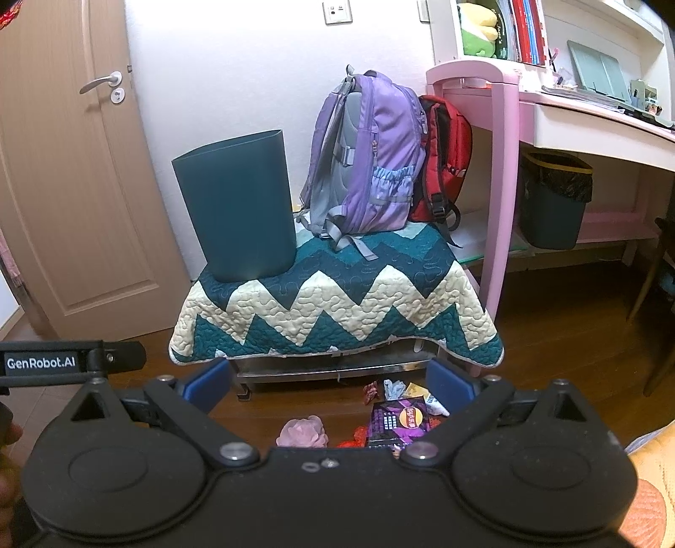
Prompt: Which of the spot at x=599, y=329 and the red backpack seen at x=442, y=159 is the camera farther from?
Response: The spot at x=599, y=329

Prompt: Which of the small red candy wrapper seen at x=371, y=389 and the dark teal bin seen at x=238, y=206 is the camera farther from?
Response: The small red candy wrapper

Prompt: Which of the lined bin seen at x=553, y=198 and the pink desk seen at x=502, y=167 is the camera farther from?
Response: The lined bin

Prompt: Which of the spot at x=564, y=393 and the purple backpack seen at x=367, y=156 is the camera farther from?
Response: The purple backpack seen at x=367, y=156

